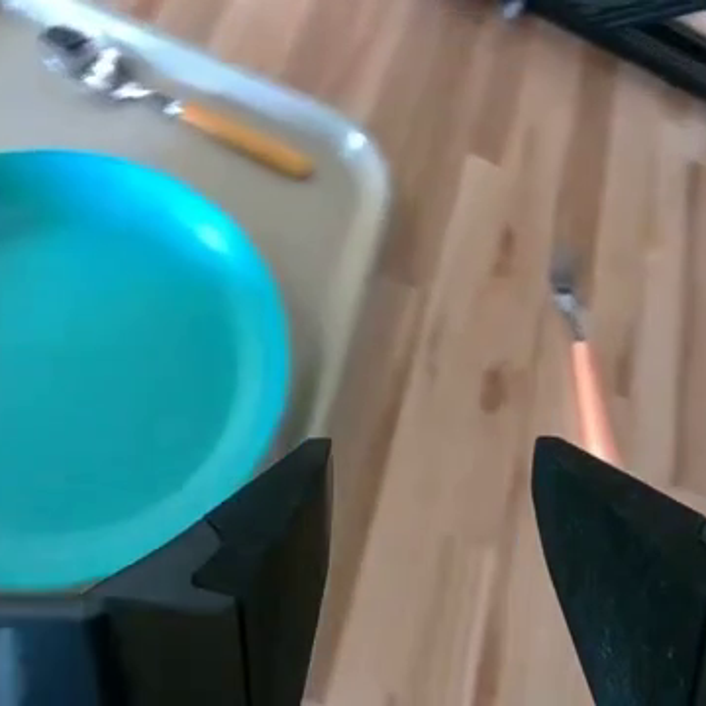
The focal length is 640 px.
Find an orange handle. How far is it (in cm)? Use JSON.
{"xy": [253, 144], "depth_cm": 46.0}
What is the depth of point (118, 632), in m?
0.037
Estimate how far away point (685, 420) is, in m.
0.515
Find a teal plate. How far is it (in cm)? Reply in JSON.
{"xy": [32, 363], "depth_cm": 36.2}
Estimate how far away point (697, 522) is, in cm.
7.4
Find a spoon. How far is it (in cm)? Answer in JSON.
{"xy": [93, 61], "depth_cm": 42.7}
